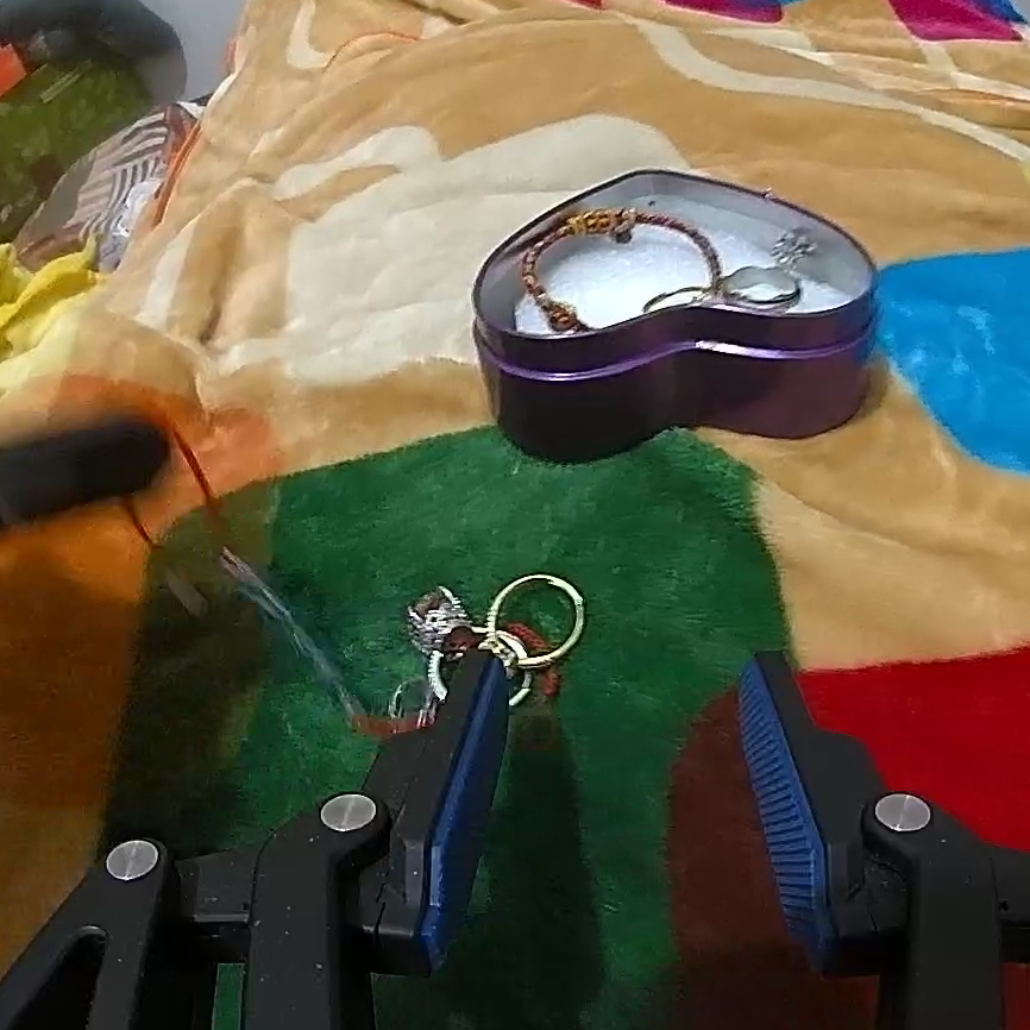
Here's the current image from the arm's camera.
Along the camera's viewing axis, the heart-shaped purple box is 16.4 centimeters out.
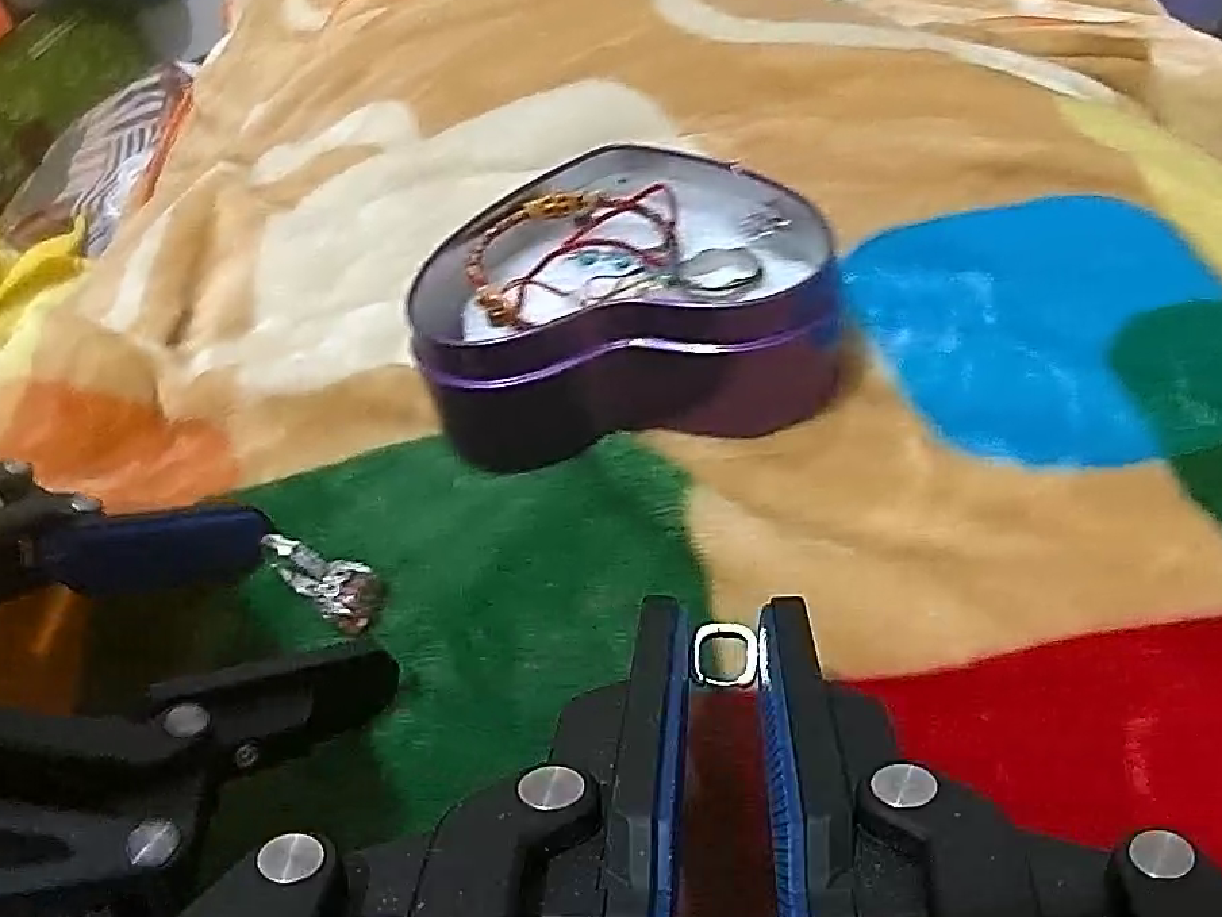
Along the camera's viewing axis, the blanket at pixel (1151, 536) is 14.5 centimeters out.
